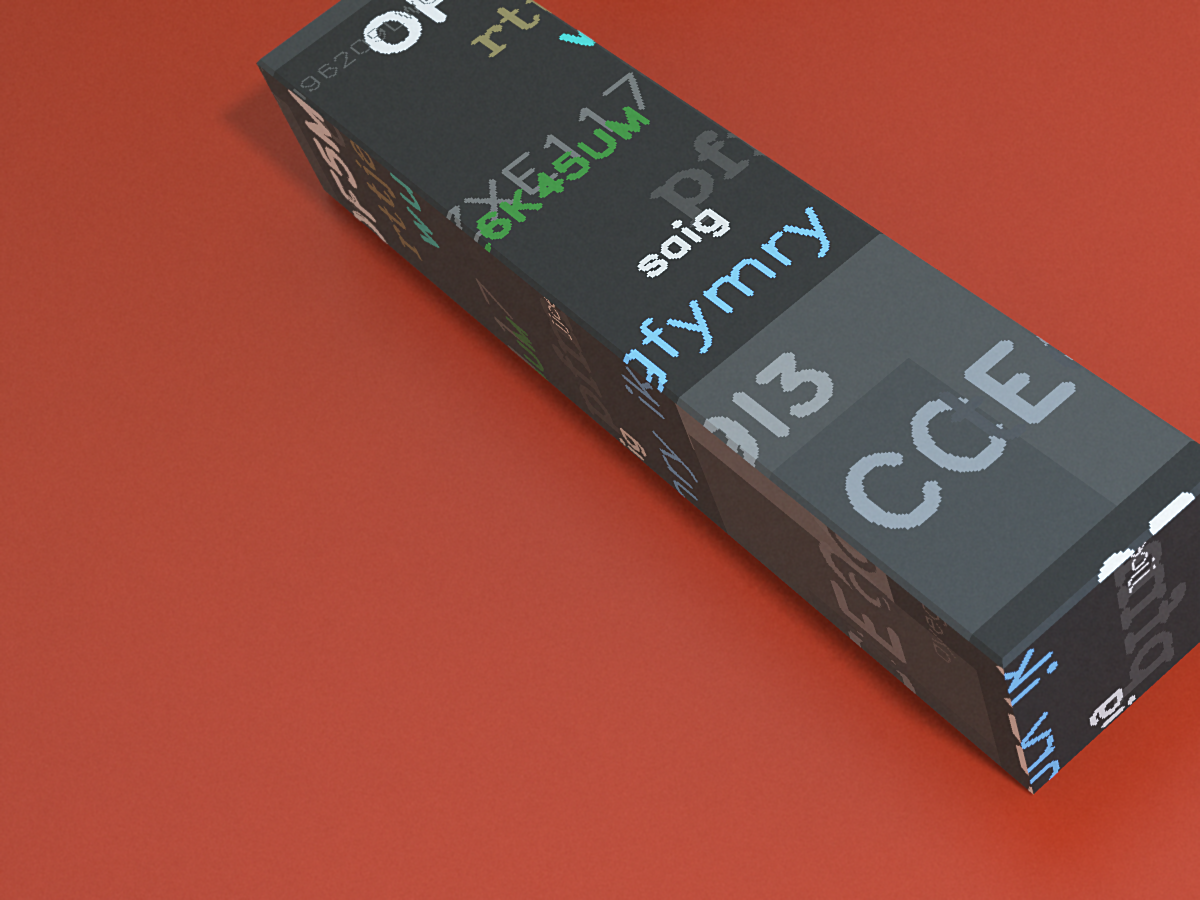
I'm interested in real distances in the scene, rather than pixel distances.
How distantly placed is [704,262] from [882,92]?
0.081 meters

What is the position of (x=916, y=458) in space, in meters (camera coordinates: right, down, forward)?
(0.043, 0.001, 0.289)

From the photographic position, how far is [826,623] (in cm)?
31.9

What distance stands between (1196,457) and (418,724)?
126mm

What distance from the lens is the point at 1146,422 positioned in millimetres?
283

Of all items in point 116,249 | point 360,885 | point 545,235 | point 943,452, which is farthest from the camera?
point 116,249

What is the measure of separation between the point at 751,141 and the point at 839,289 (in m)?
0.082

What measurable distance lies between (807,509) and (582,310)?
0.055 m

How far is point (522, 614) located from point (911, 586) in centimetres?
8.0

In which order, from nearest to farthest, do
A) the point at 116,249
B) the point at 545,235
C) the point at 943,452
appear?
the point at 943,452
the point at 545,235
the point at 116,249

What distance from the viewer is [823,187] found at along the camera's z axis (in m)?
0.375

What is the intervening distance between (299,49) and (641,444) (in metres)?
0.103

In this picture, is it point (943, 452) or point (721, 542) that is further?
point (721, 542)

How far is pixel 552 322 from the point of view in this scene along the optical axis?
335mm

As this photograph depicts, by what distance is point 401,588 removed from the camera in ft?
1.135

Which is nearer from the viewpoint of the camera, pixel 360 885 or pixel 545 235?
pixel 360 885

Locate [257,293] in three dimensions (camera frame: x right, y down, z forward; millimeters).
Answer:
(-65, -30, 399)

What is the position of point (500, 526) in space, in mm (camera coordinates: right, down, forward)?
(-16, 13, 348)

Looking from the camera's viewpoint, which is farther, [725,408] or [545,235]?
[545,235]

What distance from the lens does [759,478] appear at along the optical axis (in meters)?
0.299

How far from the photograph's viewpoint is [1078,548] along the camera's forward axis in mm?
274

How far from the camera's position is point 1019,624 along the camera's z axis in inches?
10.60

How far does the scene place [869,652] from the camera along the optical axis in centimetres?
31.2
